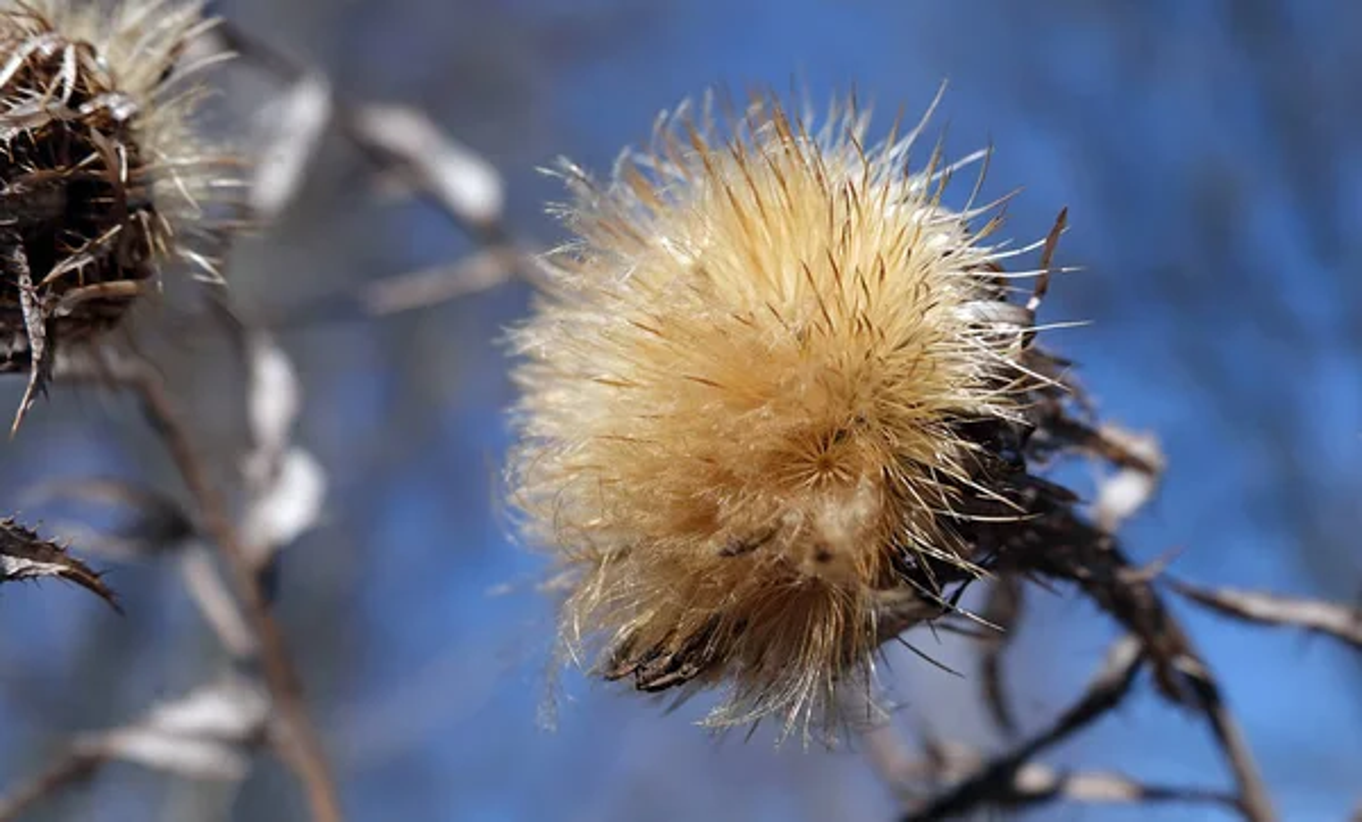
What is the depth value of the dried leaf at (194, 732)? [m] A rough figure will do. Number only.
0.11
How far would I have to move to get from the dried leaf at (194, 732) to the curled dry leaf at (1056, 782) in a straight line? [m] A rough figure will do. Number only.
0.05
